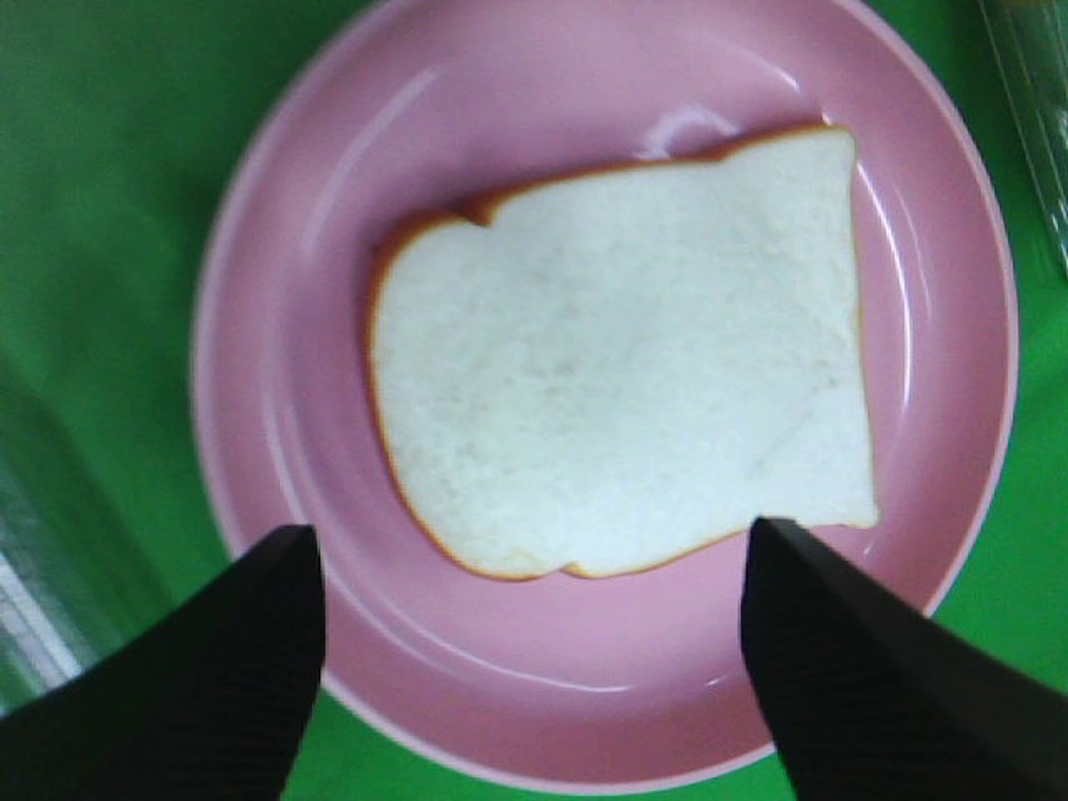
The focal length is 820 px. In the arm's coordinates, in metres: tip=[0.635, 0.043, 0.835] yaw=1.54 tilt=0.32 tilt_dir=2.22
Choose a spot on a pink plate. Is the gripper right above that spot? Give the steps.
Pink plate: pixel (558, 683)
Spot straight below the gripper: (442, 442)
Error right in the picture: about 0.035 m
Error up in the picture: about -0.074 m
Picture right, in the arm's axes = (cos(yaw), sin(yaw)) = (cos(1.54), sin(1.54)) = (0.031, 1.000)
Picture up, in the arm's axes = (-sin(yaw), cos(yaw)) = (-1.000, 0.031)
Move = error right * picture right + error up * picture up = 0.035 * (0.031, 1.000) + (-0.074) * (-1.000, 0.031) = (0.075, 0.033) m
Target = tip + move = (0.635, 0.043) + (0.075, 0.033) = (0.710, 0.076) m
Length of the move = sqrt(0.075^2 + 0.033^2) = 0.082 m
Lined up (within 0.02 m)? 0.082 >= 0.02, so no
